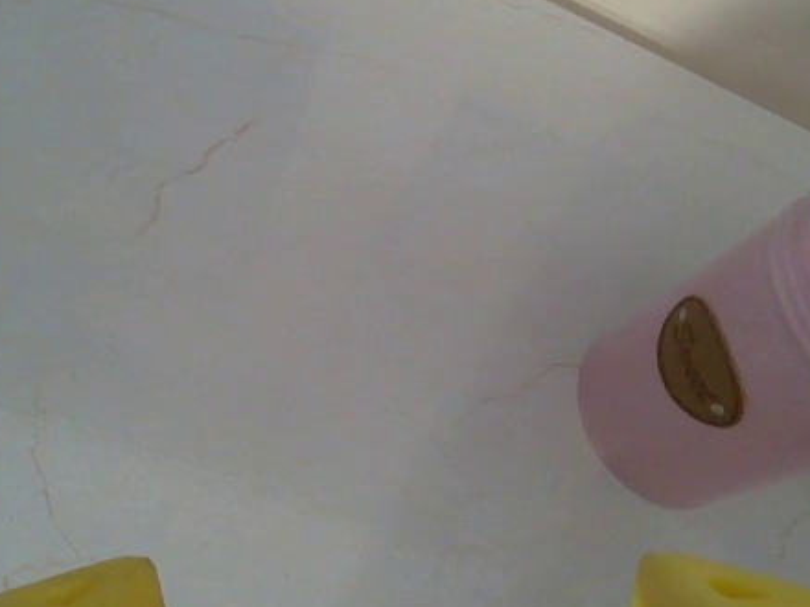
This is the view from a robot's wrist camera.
[request] Would a small move of the gripper to the camera's left take it farther from the pink cup?
[reply] Yes.
[request] Could the gripper sweep through the whole left half of the photo and hit the pink cup?
[reply] No.
